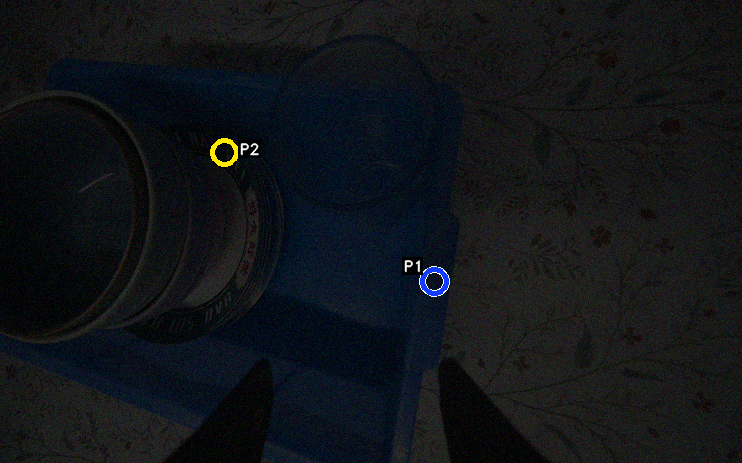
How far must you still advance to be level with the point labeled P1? 0.064m
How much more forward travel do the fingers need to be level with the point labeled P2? 0.194m
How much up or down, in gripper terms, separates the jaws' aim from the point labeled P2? up 0.034m
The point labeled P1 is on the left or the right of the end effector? right
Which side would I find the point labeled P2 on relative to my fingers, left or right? left
